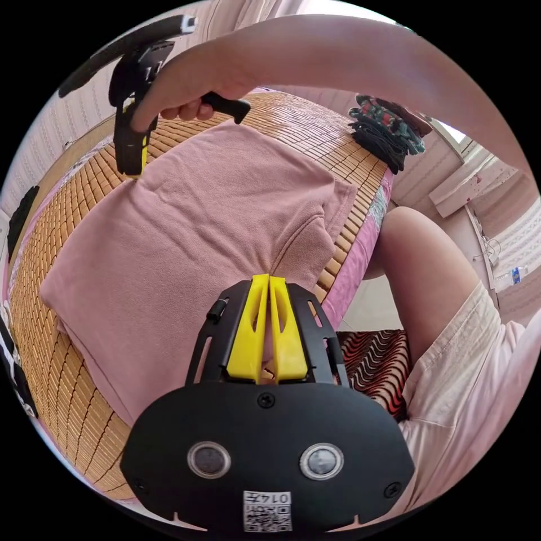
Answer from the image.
| closest between the spot at pixel (160, 381) and the spot at pixel (402, 347) | The spot at pixel (160, 381). |
| distance camera to the spot at pixel (176, 244) | 17.6 centimetres. |
| deeper object, the spot at pixel (148, 362) vs the spot at pixel (264, 196) | The spot at pixel (264, 196). |
| the spot at pixel (158, 219) distance to camera | 17.5 centimetres. |
| the spot at pixel (146, 293) depth | 15.4 centimetres. |
